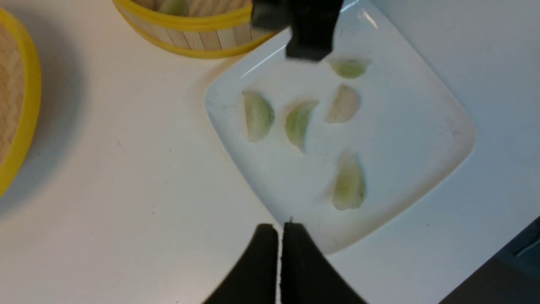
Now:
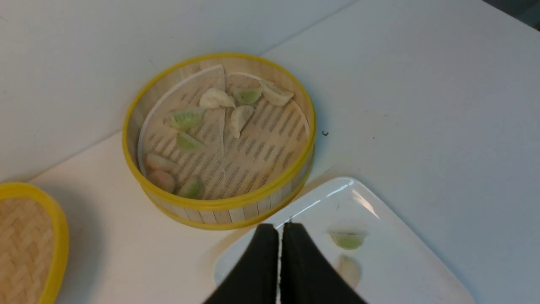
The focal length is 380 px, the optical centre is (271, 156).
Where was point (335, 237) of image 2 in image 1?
[336, 66]
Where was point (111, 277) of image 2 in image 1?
[95, 106]
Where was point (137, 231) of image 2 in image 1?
[117, 58]
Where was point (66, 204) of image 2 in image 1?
[32, 28]
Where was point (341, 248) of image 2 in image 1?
[341, 77]
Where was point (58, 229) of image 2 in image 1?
[24, 50]
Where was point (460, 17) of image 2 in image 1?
out of view
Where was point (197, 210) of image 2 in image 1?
[180, 31]
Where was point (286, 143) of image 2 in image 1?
out of view
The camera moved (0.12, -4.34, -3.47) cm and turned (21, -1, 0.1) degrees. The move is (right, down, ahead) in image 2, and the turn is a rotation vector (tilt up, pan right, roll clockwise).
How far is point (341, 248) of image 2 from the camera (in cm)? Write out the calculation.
In image 1: (341, 77)
Lens distortion: small
Without the rotation = (341, 77) rotated by (-21, 1, -0.1) degrees = (347, 218)
Disparity in y = 218 − 248 = -30 px
Pixels from centre = 218 − 156 = 62 px
Depth = (focal length × move down − pixels from centre × move ahead) ÷ disparity = (380 × (-4.34) − 62 × (-3.47)) ÷ (-30) = (-1649.2 − (-215.14)) ÷ (-30) = -1434.06 ÷ (-30) = 47.8 cm
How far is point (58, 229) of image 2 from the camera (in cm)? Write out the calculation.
In image 1: (24, 50)
Lens distortion: small
Without the rotation = (24, 50) rotated by (-21, 1, -0.1) degrees = (41, 193)
Disparity in y = 193 − 229 = -36 px
Pixels from centre = 193 − 156 = 37 px
Depth = (focal length × move down − pixels from centre × move ahead) ÷ disparity = (380 × (-4.34) − 37 × (-3.47)) ÷ (-36) = (-1649.2 − (-128.39)) ÷ (-36) = -1520.81 ÷ (-36) = 42.2 cm
